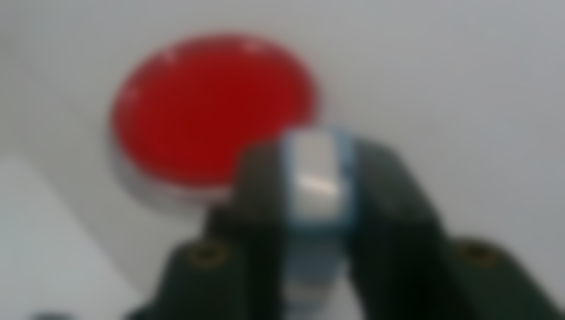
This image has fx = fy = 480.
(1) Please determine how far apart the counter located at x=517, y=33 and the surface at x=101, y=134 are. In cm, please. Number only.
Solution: 18.6
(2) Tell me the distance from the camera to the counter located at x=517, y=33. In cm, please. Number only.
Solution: 21.4
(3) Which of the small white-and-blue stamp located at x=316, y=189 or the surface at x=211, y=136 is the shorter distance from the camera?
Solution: small white-and-blue stamp located at x=316, y=189
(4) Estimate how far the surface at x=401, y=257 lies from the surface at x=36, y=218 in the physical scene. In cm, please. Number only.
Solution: 13.9
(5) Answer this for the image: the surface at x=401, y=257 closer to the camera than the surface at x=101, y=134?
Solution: Yes
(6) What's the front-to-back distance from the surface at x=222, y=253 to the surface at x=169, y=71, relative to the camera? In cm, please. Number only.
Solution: 11.9
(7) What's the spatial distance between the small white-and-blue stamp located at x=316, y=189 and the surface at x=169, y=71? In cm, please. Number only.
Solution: 12.0
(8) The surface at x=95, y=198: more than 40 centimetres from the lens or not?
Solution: No
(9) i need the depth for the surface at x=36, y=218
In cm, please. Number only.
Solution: 16.6
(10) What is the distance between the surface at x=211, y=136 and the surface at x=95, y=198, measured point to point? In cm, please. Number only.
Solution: 4.8
